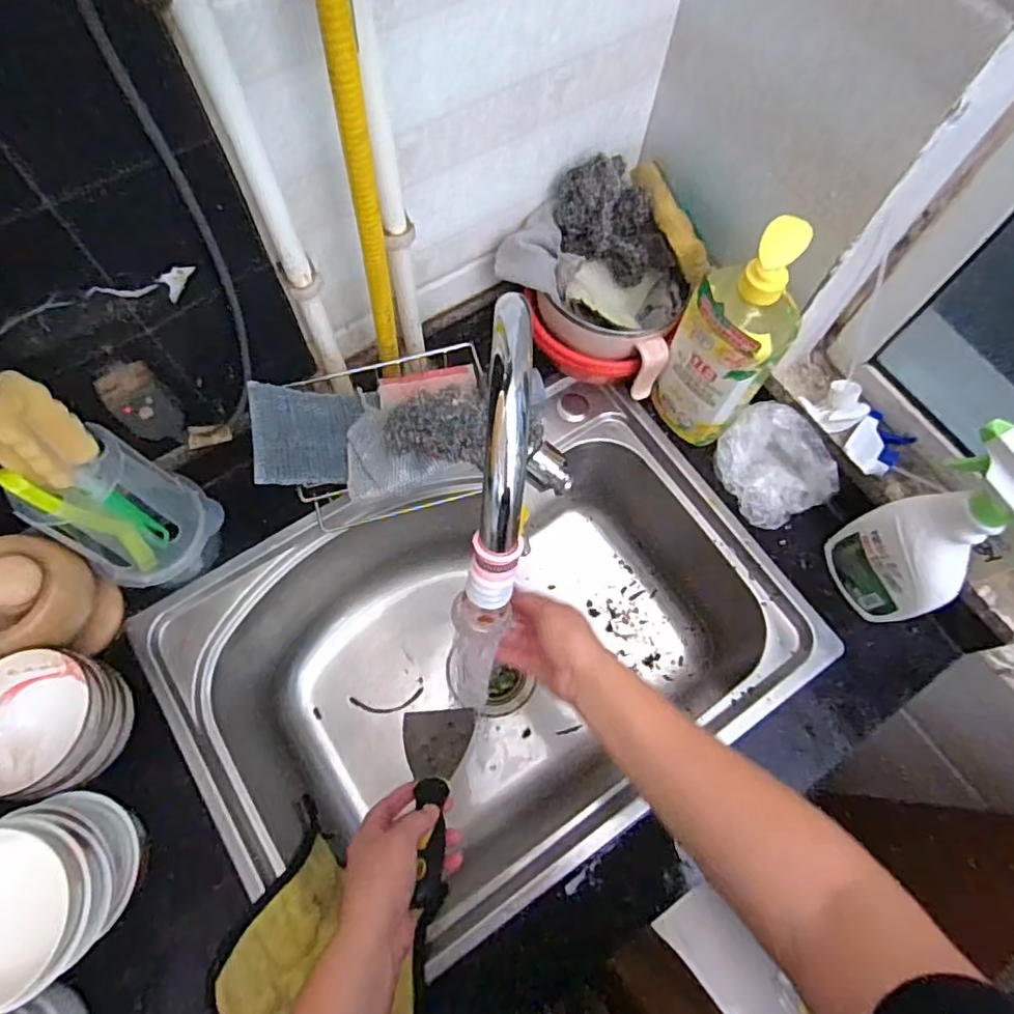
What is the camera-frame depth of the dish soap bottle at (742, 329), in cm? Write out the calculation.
Edges: (807, 221), (669, 429)
Actual size parallel to the image plane ~ 23.6 cm
Size in pixels = sqrt((807 - 669)**2 + (429 - 221)**2) = 250 px
Focal length ~ 630 px
Distance = focal length * actual size / size in pixels = 630 * 23.6 / 250 = 59.5 cm
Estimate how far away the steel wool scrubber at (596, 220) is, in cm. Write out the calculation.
Edges: (619, 155), (620, 284)
Actual size parallel to the image plane ~ 13.0 cm
Size in pixels = sqrt((620 - 619)**2 + (284 - 155)**2) = 129 px
Distance = focal length * actual size / size in pixels = 630 * 13.0 / 129 = 63.5 cm
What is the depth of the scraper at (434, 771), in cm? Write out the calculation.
Edges: (427, 711), (427, 924)
Actual size parallel to the image plane ~ 18.2 cm
Size in pixels = 924 - 711 = 213 px
Distance = focal length * actual size / size in pixels = 630 * 18.2 / 213 = 53.8 cm
